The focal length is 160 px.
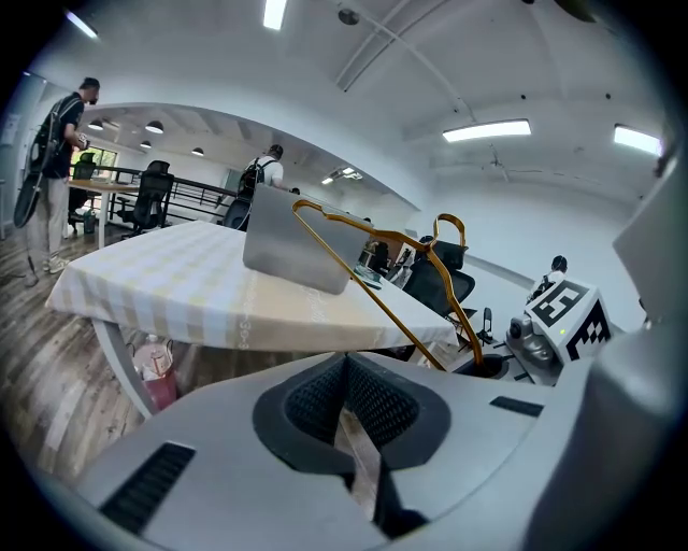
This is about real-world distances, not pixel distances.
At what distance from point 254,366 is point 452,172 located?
517.2cm

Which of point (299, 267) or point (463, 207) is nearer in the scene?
point (299, 267)

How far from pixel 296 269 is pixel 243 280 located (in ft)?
0.51

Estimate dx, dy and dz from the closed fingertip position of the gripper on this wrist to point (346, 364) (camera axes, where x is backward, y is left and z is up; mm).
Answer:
(12, 7, -5)

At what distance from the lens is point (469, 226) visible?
9.667 feet

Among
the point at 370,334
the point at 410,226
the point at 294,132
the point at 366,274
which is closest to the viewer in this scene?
the point at 370,334

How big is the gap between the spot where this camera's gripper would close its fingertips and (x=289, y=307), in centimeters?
29.1

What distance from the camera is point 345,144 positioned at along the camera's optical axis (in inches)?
104.99

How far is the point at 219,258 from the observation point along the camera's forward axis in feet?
1.45

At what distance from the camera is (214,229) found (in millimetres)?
686

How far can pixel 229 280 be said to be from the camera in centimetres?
35.9

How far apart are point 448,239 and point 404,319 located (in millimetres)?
3618

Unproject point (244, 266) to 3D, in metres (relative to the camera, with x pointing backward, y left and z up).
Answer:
(-0.463, 0.314, 0.027)

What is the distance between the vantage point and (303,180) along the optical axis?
4759 millimetres

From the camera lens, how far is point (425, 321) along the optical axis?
2.002 feet

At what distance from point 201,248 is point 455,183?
482.0 cm

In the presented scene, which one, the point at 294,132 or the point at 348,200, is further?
the point at 348,200

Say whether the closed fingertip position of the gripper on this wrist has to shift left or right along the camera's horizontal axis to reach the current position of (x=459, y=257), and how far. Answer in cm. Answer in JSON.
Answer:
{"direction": "right", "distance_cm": 75.8}

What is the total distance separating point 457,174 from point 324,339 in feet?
15.89

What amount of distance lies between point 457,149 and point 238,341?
13.990 feet

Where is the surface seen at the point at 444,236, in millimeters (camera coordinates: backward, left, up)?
(-3396, -2320, 906)

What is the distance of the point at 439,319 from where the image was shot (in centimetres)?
70.6

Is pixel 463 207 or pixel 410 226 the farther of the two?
pixel 410 226

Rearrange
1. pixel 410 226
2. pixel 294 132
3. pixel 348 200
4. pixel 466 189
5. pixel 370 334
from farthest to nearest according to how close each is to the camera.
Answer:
pixel 348 200
pixel 410 226
pixel 466 189
pixel 294 132
pixel 370 334

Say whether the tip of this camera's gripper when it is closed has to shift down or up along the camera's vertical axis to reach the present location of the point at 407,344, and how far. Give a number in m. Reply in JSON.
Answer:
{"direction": "down", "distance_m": 0.199}

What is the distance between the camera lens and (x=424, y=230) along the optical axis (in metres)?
3.90

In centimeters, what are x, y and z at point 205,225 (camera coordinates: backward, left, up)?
(-68.9, 73.6, 26.3)
